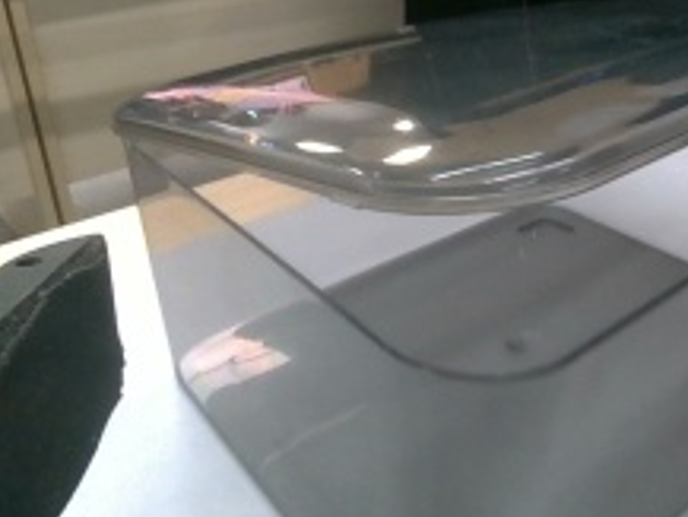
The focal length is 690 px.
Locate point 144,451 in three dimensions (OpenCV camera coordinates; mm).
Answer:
(-66, 64, 233)

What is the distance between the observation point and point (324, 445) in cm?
16.3

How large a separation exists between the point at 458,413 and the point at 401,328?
0.167 m

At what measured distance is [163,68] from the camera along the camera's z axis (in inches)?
57.72

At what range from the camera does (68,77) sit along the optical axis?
135.5cm

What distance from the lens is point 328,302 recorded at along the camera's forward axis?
5.33 inches

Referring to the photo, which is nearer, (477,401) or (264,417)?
(477,401)

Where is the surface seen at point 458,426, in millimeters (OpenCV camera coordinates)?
(20, 29, 122)

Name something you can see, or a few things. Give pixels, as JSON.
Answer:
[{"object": "lid", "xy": [512, 125]}]

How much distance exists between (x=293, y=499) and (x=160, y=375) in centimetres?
9.1

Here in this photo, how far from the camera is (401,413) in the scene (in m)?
0.129

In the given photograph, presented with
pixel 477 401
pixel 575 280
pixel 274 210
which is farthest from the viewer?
pixel 575 280

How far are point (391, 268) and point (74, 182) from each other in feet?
4.224

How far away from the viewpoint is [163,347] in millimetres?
278

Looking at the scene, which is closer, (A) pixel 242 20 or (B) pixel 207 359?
(B) pixel 207 359

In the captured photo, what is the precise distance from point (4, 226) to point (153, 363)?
157.1 cm

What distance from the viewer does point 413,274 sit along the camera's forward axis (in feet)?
1.051

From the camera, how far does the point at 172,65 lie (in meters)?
1.474
